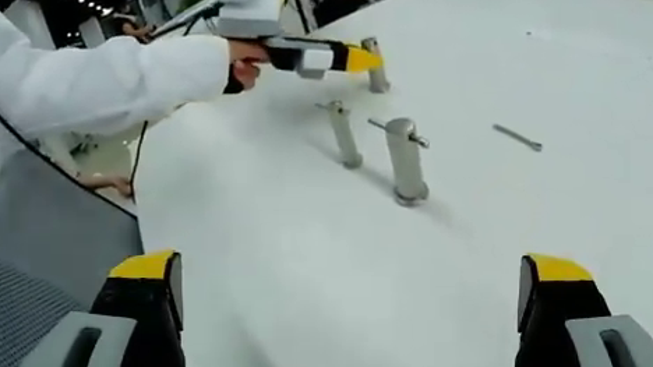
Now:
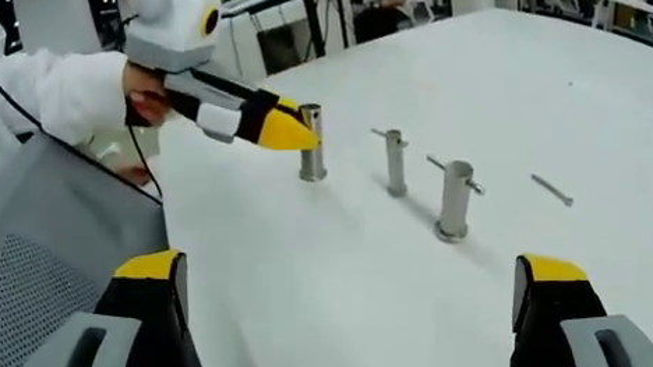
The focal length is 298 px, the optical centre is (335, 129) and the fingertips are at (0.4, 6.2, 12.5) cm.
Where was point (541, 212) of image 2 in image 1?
[506, 162]
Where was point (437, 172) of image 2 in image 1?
[380, 133]
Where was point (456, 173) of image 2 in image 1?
[399, 131]
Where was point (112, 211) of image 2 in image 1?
[91, 229]
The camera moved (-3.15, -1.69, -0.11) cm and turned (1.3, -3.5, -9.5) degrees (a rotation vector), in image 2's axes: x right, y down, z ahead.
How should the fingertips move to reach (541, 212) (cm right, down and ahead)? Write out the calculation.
In image 1: (506, 162)
Lens distortion: too large to triangulate
Depth by eye: about 20.3 cm
Right of the camera: about 17.5 cm
Down from the camera: about 7.1 cm
Offset = (right, down, depth) - fingertips = (17.5, 7.1, 20.3) - (0.4, 6.2, 12.5) = (17.1, 0.9, 7.8) cm
Would the fingertips close on that exact spot? no
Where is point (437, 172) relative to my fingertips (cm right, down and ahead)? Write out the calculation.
In image 1: (380, 133)
Lens distortion: too large to triangulate
Depth by eye: about 27.7 cm
Right of the camera: about 9.9 cm
Down from the camera: about 4.2 cm
Offset = (right, down, depth) - fingertips = (9.9, 4.2, 27.7) - (0.4, 6.2, 12.5) = (9.5, -2.0, 15.2) cm
Would the fingertips close on that exact spot? no
